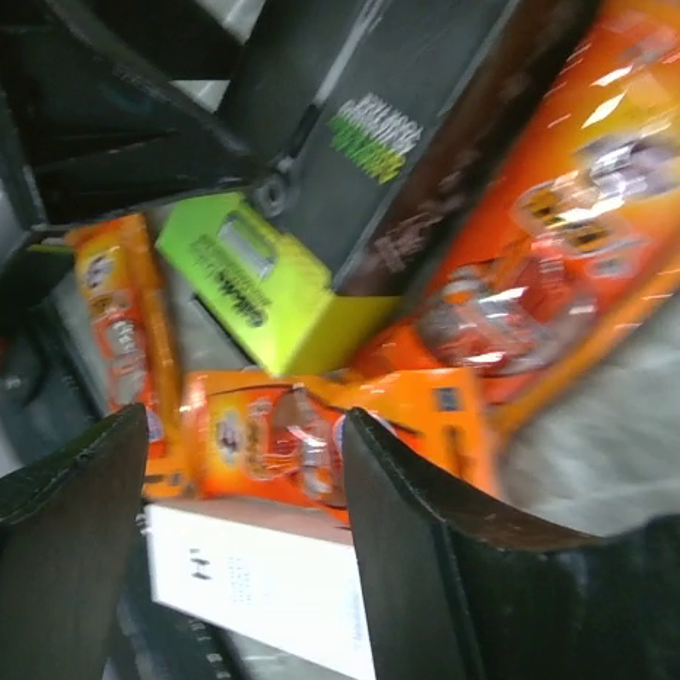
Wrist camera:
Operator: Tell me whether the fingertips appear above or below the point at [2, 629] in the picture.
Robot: above
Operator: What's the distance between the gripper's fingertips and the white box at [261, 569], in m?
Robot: 0.151 m
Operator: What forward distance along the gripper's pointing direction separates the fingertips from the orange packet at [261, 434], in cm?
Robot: 6.9 cm
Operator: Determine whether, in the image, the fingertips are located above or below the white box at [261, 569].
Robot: above
